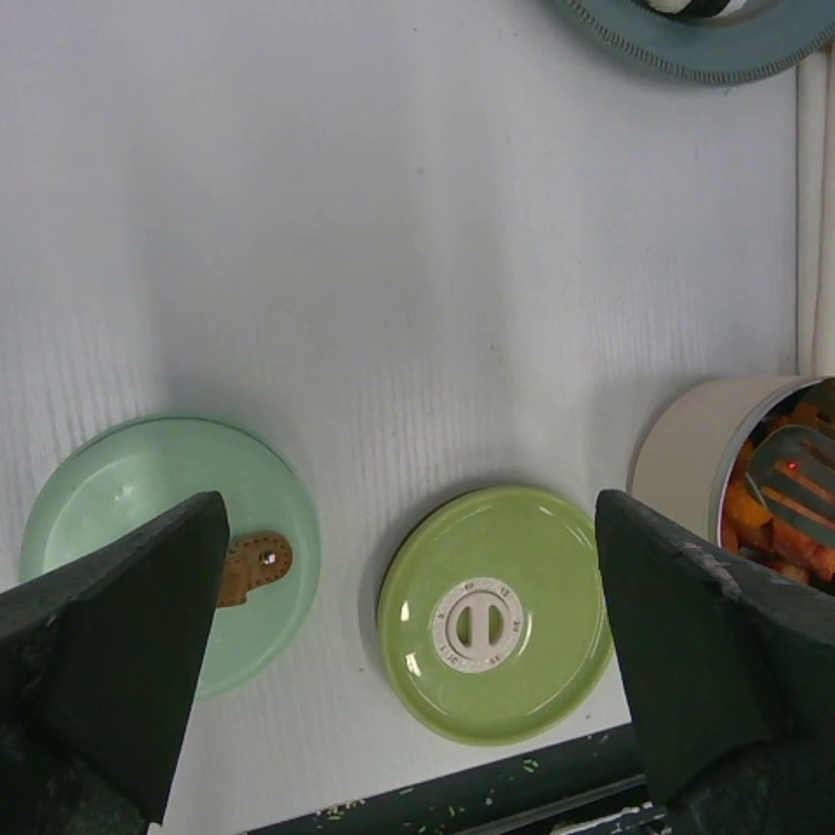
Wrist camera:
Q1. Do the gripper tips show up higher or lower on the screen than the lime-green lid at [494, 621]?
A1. higher

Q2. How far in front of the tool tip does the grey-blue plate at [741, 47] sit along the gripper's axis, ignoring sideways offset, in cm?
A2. roughly 24.4 centimeters

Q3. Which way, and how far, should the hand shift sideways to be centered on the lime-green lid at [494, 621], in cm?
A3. right 3.6 centimeters

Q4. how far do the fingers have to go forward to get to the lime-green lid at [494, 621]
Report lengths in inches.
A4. roughly 1.6 inches

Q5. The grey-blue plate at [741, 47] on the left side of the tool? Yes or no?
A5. no

